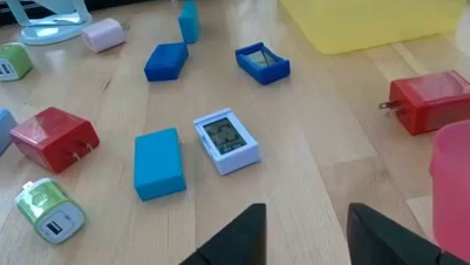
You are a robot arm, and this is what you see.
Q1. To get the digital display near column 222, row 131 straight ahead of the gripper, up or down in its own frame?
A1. It's down in the gripper's frame.

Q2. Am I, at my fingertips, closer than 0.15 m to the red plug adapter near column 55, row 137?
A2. No.

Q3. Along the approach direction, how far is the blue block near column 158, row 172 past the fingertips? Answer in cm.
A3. 15.9 cm in the pointing direction.

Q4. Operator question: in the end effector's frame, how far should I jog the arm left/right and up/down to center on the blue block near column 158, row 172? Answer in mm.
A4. It's 96 mm to the left and 53 mm down in the gripper's frame.

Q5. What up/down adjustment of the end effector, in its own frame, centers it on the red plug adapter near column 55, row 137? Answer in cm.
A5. The gripper should go 3.8 cm down.

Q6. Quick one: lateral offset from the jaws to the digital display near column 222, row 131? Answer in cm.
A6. 5.5 cm to the left, more or less.

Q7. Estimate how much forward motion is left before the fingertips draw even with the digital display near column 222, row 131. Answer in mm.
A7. 200 mm more.

